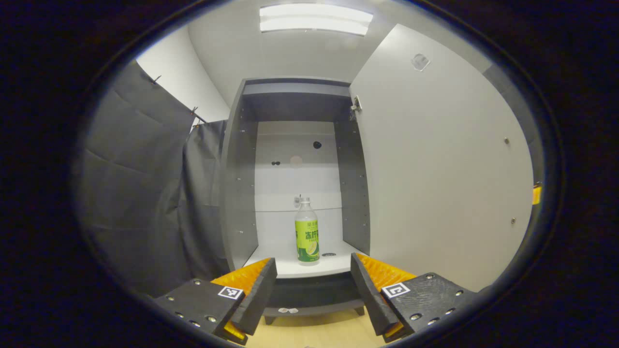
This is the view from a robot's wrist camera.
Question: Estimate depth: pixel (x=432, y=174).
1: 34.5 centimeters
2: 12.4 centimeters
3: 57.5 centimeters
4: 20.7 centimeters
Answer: 4

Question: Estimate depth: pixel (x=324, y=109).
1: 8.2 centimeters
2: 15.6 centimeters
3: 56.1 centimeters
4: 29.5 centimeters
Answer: 3

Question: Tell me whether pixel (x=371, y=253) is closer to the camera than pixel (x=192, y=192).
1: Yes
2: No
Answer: 1

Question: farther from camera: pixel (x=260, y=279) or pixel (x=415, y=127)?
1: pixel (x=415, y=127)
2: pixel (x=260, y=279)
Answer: 1

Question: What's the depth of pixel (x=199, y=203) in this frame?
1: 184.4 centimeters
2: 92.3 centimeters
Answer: 2

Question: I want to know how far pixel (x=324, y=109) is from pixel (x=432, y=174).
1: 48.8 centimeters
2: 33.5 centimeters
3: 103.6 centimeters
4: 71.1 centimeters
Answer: 1

